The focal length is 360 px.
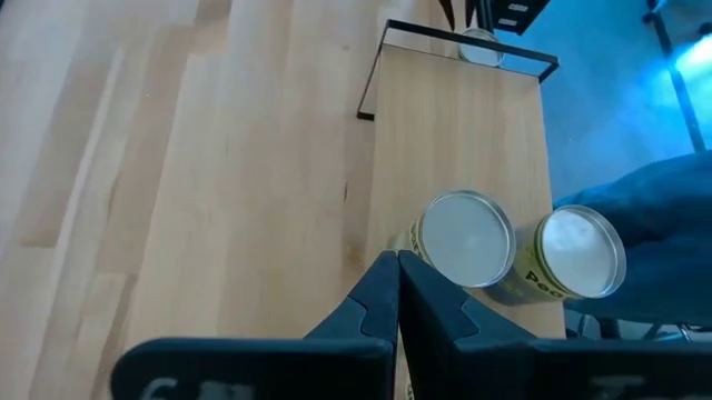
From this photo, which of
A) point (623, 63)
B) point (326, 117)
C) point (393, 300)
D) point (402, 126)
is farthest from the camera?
point (623, 63)

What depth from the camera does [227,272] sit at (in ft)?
1.425

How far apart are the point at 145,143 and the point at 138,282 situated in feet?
0.588

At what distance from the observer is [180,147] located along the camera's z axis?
0.473 meters

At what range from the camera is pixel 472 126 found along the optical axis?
39.7 centimetres

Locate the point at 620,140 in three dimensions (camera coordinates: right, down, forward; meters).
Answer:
(1.306, -0.316, 1.783)

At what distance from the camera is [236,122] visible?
1.640 feet

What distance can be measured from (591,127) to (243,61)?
1820 millimetres

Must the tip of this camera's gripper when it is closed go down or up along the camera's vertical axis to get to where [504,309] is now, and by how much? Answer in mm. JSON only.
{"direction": "down", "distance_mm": 79}

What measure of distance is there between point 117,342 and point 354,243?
289mm

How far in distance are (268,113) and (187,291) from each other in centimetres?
26.1

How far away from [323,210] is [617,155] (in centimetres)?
184.0

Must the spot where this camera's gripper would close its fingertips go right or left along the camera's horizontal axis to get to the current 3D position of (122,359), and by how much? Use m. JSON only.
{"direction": "left", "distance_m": 0.034}

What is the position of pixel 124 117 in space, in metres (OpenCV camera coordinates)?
(-0.310, -0.114, 0.471)

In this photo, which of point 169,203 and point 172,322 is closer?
point 172,322

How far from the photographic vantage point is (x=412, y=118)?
38.4 centimetres

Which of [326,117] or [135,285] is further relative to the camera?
[326,117]

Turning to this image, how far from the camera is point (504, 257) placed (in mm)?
246

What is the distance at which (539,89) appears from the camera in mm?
434

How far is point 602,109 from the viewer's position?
183.1cm

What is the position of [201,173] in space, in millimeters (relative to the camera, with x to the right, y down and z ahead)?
(-205, -39, 467)

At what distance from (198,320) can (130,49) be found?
39.1 cm

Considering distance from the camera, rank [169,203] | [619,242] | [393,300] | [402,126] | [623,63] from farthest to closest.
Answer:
[623,63] → [169,203] → [402,126] → [619,242] → [393,300]

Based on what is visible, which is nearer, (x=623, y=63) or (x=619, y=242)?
(x=619, y=242)

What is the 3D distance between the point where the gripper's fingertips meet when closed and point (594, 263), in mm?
220

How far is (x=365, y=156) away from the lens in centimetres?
52.4

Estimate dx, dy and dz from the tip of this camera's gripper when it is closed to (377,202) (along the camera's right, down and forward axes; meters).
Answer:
(0.007, -0.020, 0.233)
